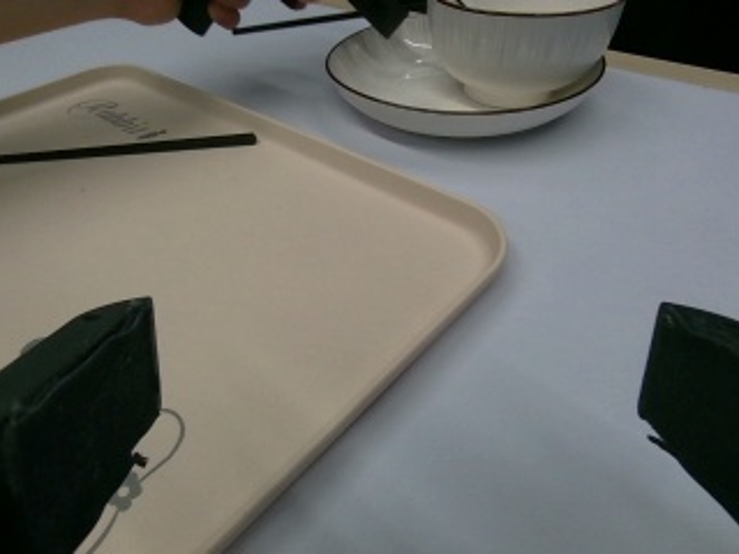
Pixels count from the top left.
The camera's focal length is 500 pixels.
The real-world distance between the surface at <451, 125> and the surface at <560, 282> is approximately 11.6 cm.
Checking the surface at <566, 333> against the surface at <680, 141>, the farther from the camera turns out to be the surface at <680, 141>.
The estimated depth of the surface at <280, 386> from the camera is 18.8 cm.
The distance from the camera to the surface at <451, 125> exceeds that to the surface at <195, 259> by 4.9 cm.
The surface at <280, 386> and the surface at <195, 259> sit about 8.9 cm from each other.
